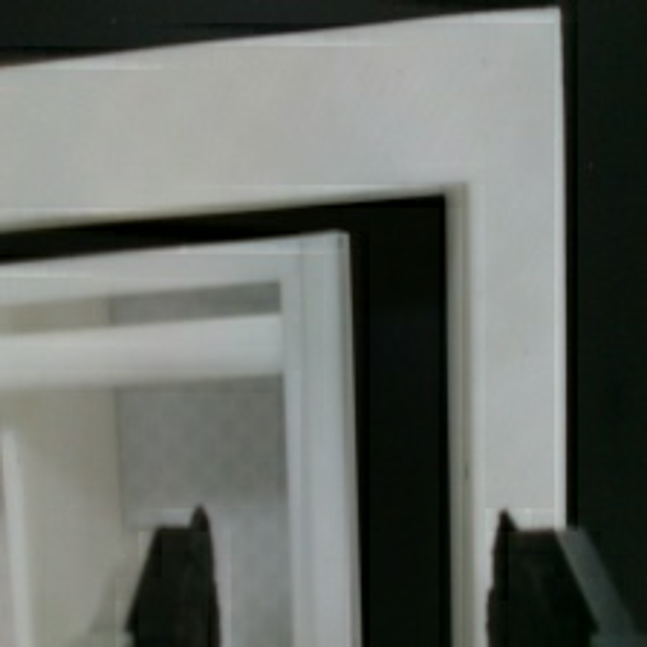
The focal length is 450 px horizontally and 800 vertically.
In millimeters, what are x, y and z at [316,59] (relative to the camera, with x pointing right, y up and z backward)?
(-3, 32, -100)

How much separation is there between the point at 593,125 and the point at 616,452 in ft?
0.169

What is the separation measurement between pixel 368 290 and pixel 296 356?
0.036 m

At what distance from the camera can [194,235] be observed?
0.131m

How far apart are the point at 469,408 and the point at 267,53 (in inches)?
2.49

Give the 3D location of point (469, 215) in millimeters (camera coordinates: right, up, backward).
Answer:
(31, 13, -100)

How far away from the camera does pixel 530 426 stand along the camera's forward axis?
10.1 centimetres

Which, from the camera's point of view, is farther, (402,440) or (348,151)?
(402,440)

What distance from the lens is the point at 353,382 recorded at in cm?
13.3

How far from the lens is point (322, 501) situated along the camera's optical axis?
0.102 metres

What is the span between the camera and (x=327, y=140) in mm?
101

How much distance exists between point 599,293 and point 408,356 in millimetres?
53

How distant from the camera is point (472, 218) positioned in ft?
0.327

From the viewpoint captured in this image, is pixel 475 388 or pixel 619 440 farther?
pixel 619 440

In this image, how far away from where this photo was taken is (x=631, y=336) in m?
0.126

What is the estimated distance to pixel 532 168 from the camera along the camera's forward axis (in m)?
0.099

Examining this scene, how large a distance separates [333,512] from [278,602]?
0.045m

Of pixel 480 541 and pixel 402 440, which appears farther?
pixel 402 440

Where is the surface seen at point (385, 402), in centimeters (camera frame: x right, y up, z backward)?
(1.7, -1.4, -13.2)

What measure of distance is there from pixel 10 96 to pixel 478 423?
11.4cm

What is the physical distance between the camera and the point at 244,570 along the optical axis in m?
0.137
